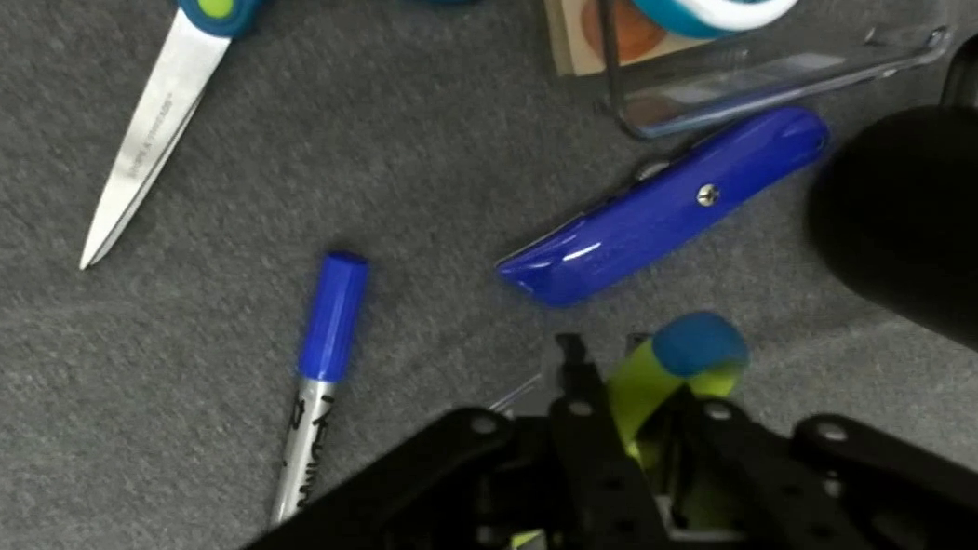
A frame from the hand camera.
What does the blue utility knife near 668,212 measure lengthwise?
I make the blue utility knife near 668,212 about 13.0 cm.
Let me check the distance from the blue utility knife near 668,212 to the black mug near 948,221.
It's about 9.0 cm.
